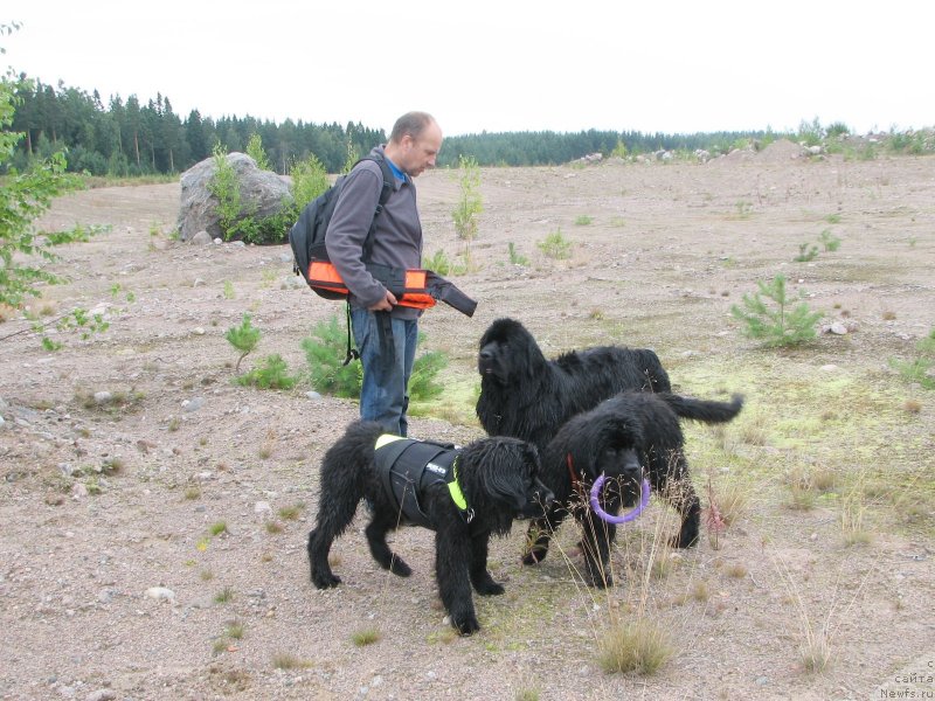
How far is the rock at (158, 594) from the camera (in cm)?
465.2
